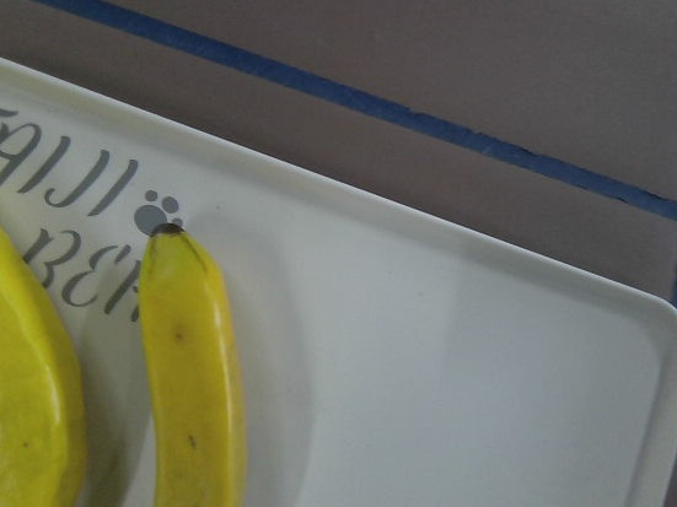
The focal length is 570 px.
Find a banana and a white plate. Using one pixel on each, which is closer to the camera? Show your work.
Banana: pixel (194, 377), depth ~ 21.2 cm
White plate: pixel (435, 365), depth ~ 26.5 cm
Compare the depths: 21.2 < 26.5
Closer to the camera: banana
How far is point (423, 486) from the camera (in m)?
0.260
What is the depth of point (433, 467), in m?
0.262
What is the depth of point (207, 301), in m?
0.216
